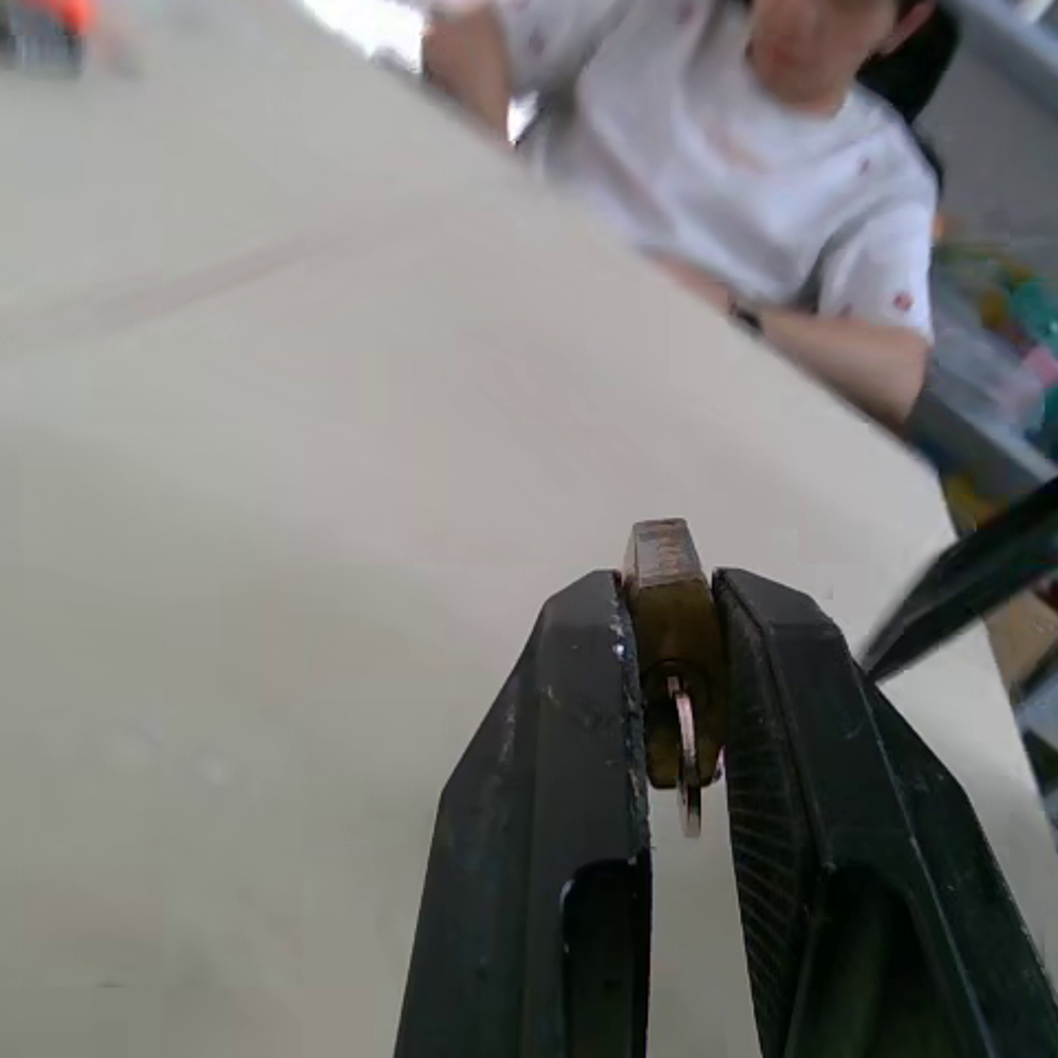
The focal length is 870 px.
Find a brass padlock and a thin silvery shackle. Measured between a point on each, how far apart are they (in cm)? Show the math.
Brass padlock: pixel (668, 642), depth: about 9.1 cm
Thin silvery shackle: pixel (686, 759), depth: about 9.0 cm
Gap in the image plane: about 1.2 cm
Depth gap = 9.1 - 9.0 = 0.1 cm
Distance = sqrt(gap in the image plane^2 + depth gap^2) = sqrt(1.2^2 + 0.1^2) = 1.2 cm
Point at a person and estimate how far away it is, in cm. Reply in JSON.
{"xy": [743, 157], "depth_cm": 88.4}
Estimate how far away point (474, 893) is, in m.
0.06
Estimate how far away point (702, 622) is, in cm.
9.1
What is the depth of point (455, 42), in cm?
82.5
